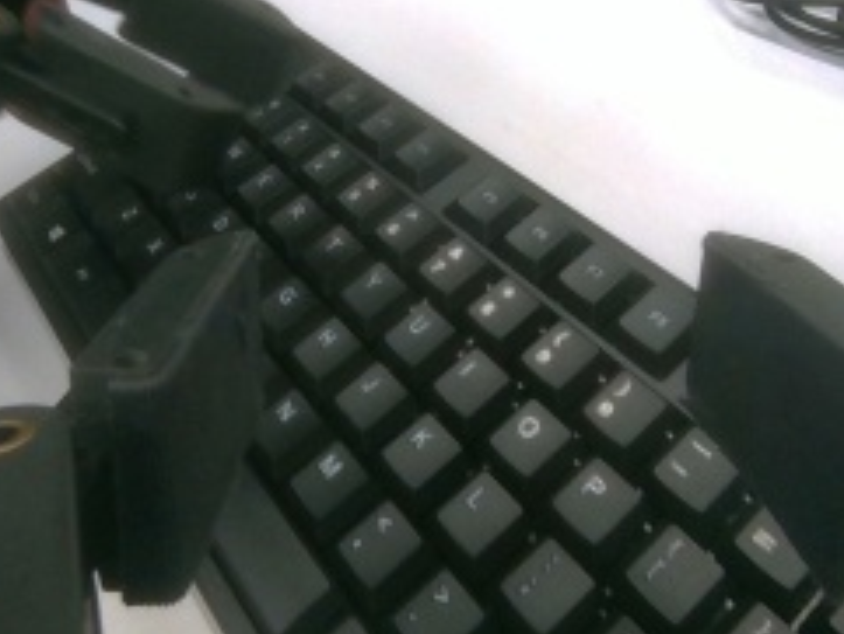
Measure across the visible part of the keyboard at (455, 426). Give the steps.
Real size: about 12.6 cm
Edge pixels: (215, 612), (659, 270)
Size in pixels = sqrt((659 - 215)^2 + (612 - 270)^2) = 560 px
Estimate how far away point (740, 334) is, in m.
0.090
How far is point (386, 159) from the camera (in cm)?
22.9
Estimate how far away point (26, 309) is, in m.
0.247
